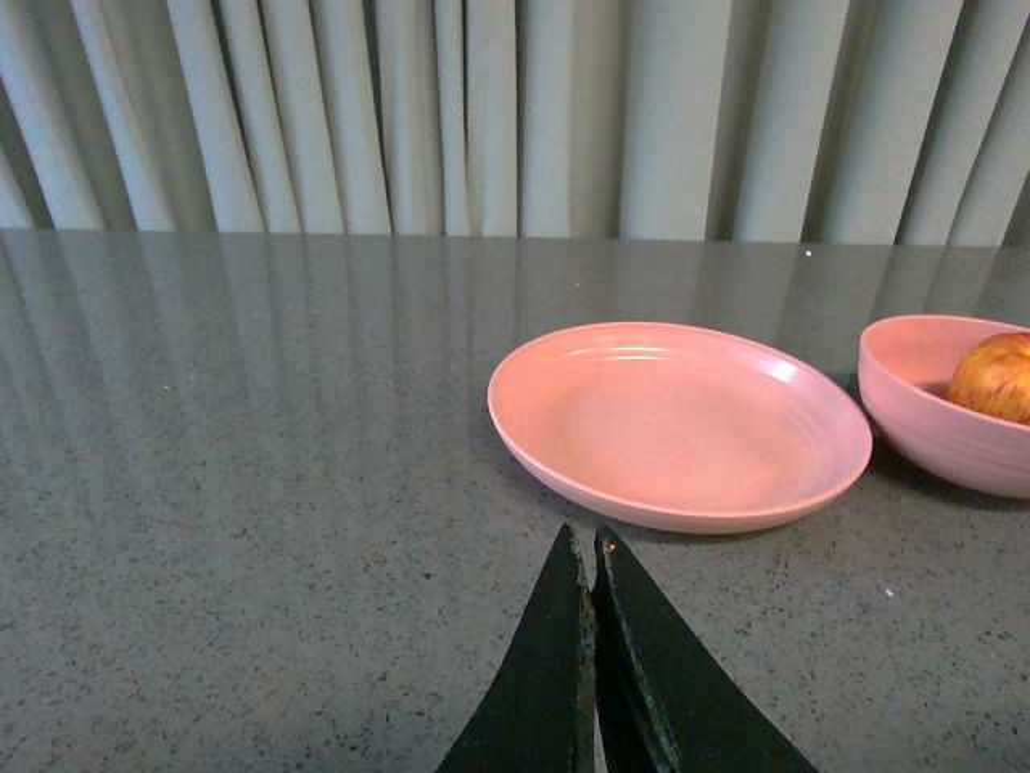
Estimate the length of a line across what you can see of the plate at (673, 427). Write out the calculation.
Physical size ≈ 18.3 cm
Opposite edges: (488, 401), (869, 455)
Size in pixels = √((869 − 488)² + (455 − 401)²) = 385 px
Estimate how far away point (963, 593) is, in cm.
25.9
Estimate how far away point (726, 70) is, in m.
0.648
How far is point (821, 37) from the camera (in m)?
0.608
